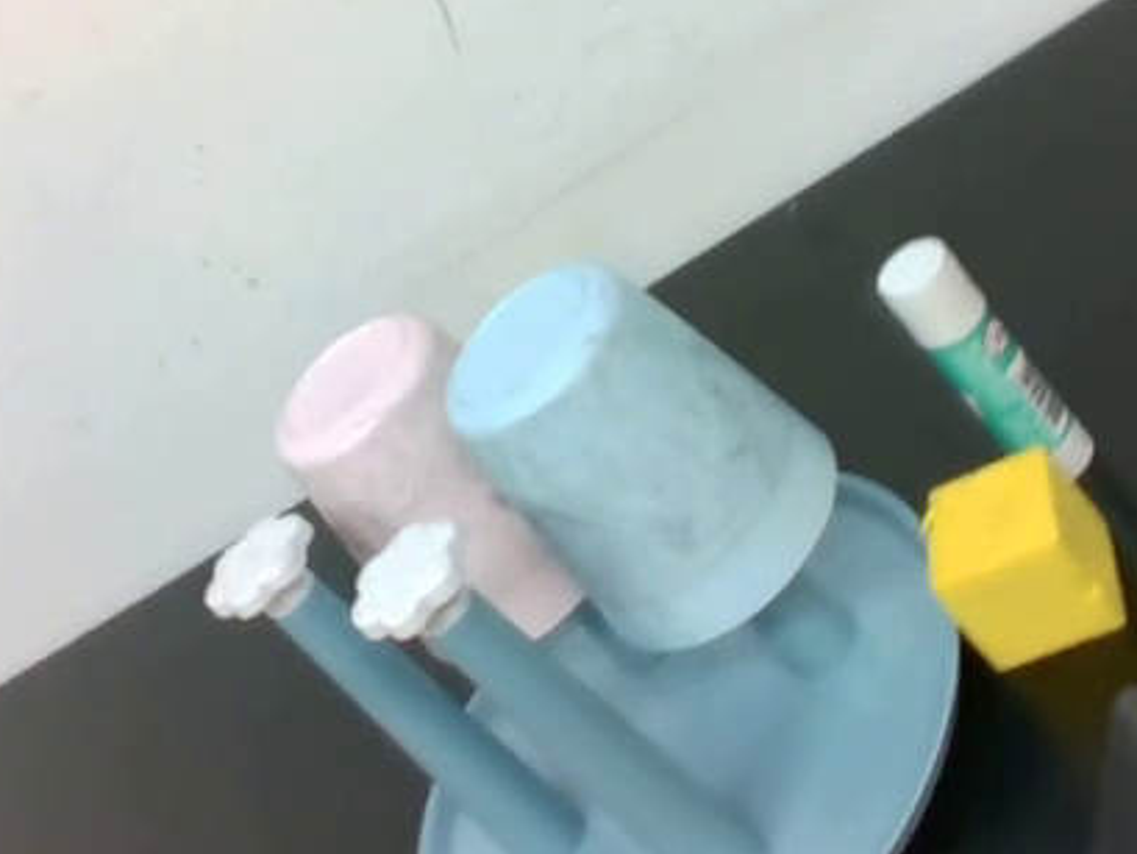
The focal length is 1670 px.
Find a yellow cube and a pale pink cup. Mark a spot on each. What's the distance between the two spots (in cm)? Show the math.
Yellow cube: at (1024, 574), depth ≈ 35.9 cm
Pale pink cup: at (365, 440), depth ≈ 38.1 cm
Offset in the image plane ≈ 14.5 cm
Depth offset = 38.1 - 35.9 = 2.2 cm
Total distance = sqrt(offset in the image plane^2 + depth offset^2) = sqrt(14.5^2 + 2.2^2) = 14.7 cm
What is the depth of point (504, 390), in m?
0.361
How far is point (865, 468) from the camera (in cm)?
44.8
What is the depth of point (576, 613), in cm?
41.6
